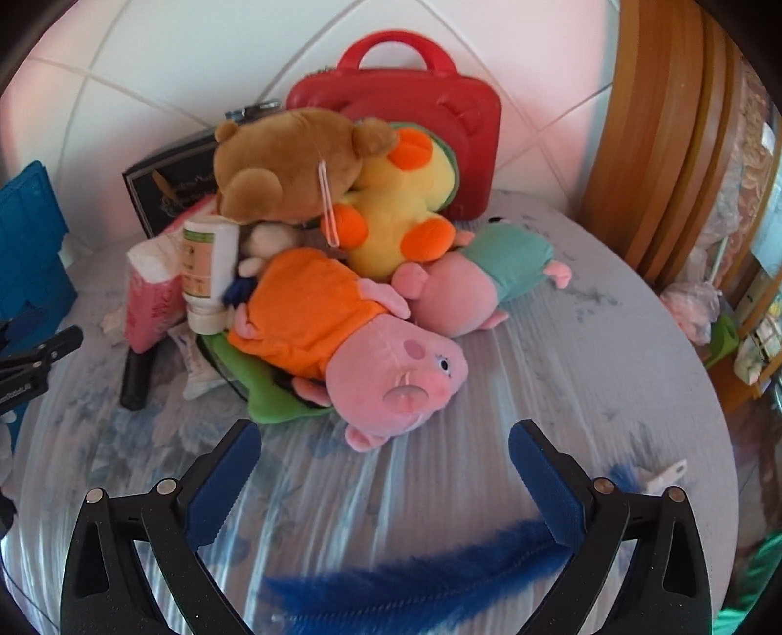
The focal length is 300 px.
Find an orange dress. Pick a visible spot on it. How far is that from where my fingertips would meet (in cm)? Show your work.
Where the fingertips would meet: at (389, 415), depth: about 12.9 cm
Orange dress: at (305, 305), depth: about 23.3 cm
Forward = object depth - fingertip depth = 23.3 - 12.9 = 10.4 cm
Right of the fingertips: about -6.6 cm
Down from the fingertips: about -5.8 cm
Total distance = sqrt(forward^2 + right^2 + down^2) = sqrt(10.4^2 + (-6.6)^2 + (-5.8)^2) = 13.6 cm
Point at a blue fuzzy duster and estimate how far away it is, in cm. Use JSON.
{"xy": [416, 586], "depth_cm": 16.1}
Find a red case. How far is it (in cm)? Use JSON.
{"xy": [416, 113], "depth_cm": 30.8}
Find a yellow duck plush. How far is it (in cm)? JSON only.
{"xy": [401, 205], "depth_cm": 26.6}
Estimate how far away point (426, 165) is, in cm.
25.8
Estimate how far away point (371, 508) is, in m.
0.204
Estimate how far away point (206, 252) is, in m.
0.209
